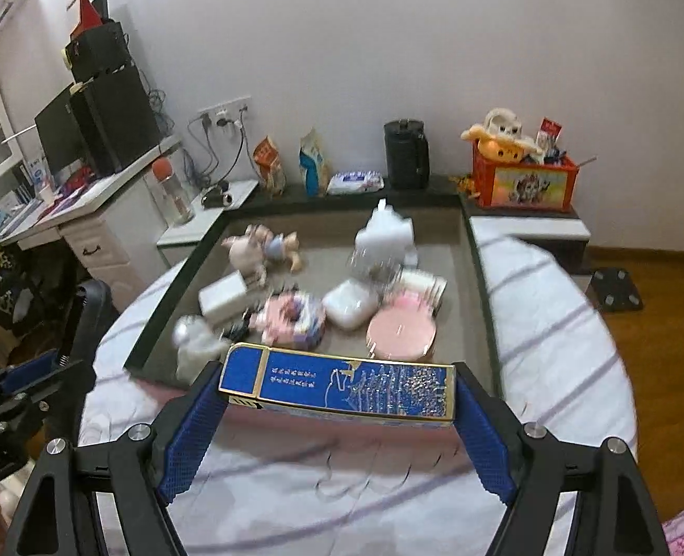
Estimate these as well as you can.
**Question:** Depth difference? the surface at column 351, row 344 vs. the surface at column 271, row 439. Tell me briefly.
**Answer:** By about 5.0cm.

**Question:** How far off is the surface at column 331, row 26 from whoever took this picture? Tell me briefly.
**Answer:** 80.5cm from the camera.

**Question:** Which object lies further away from the lens, the surface at column 237, row 362 or the surface at column 77, row 188? Answer in a sentence.
**Answer:** The farther one is the surface at column 77, row 188.

**Question:** What is the distance between the camera and the surface at column 351, row 57? Tell me briefly.
**Answer:** Around 87.2cm.

**Question:** Can you measure the surface at column 351, row 344 to the surface at column 237, row 362? Tell me briefly.
**Answer:** roughly 17.0cm

**Question:** Please report the distance between the lens and the surface at column 214, row 258. Tell me briefly.
**Answer:** Around 35.0cm.

